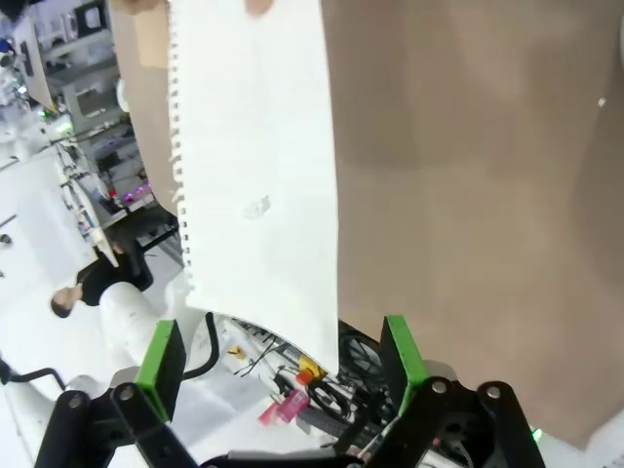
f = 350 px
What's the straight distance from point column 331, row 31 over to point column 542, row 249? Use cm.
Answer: 25.7 cm
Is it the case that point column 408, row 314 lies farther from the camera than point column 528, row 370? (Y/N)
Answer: Y
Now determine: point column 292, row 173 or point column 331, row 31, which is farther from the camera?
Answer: point column 331, row 31
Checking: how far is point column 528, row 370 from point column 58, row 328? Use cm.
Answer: 293.9 cm
